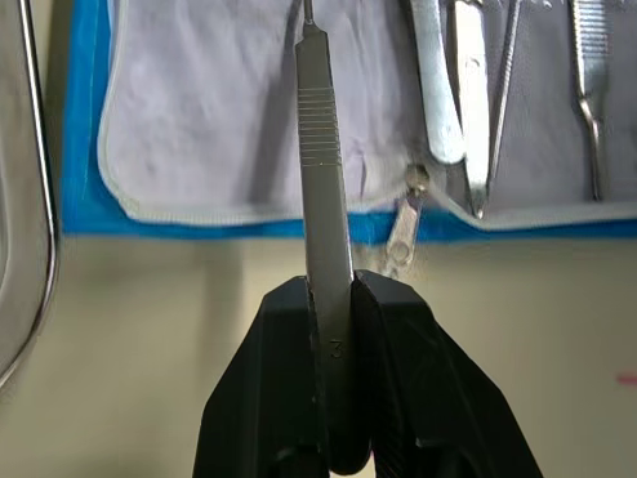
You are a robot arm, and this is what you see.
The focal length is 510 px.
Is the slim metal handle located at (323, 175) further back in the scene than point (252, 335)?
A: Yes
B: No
A: Yes

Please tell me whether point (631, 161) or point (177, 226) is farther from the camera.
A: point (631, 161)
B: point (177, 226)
A: point (631, 161)

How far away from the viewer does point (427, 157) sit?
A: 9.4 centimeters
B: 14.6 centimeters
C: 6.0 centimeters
B: 14.6 centimeters

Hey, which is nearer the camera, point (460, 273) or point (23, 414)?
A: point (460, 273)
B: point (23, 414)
B: point (23, 414)

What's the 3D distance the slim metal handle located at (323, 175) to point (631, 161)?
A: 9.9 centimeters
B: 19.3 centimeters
A: 9.9 centimeters

